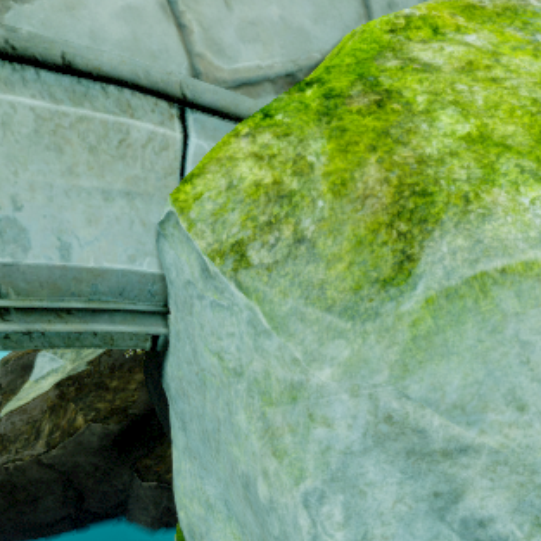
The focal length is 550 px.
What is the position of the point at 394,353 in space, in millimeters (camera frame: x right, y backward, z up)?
(300, -1288, -202)

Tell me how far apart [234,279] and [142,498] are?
6.15 metres

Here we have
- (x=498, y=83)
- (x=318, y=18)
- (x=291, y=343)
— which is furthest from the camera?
(x=318, y=18)

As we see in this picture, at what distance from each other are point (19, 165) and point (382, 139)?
1.04 meters

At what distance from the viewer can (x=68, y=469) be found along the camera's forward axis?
717 centimetres

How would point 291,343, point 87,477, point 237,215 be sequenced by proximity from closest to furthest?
1. point 291,343
2. point 237,215
3. point 87,477

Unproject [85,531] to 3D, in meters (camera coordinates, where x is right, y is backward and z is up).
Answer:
(-2.54, -7.44, -3.61)

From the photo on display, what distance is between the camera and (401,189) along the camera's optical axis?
1.50 meters

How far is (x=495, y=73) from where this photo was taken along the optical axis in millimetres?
1817

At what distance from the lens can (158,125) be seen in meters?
1.97

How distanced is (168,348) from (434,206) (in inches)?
46.6

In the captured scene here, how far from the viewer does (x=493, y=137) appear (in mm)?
1561

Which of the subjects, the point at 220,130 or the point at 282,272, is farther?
the point at 220,130

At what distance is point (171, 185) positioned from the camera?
1979 mm

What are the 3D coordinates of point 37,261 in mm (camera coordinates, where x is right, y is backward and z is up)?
(-682, -1791, 4)

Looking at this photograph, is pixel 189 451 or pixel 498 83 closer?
pixel 498 83

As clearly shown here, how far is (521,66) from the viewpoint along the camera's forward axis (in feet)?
6.12

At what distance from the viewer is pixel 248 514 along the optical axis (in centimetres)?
174

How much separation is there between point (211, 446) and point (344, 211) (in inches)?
40.6

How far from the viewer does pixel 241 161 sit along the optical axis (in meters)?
1.75

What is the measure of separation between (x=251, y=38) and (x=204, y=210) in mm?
862

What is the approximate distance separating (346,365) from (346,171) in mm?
563

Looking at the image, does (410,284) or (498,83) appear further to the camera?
(498,83)
